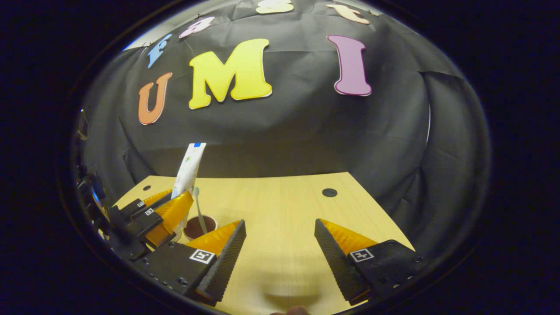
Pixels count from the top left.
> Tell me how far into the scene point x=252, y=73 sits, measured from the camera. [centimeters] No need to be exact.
The depth is 40 centimeters.
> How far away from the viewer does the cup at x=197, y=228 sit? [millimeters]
It's about 229 millimeters away.
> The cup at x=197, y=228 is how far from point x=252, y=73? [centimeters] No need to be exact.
Straight line: 56 centimeters.
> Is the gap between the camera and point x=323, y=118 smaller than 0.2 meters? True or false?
False
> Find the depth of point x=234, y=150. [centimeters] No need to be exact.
Estimated at 52 centimeters.
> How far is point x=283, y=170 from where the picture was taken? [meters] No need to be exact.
About 0.56 meters.
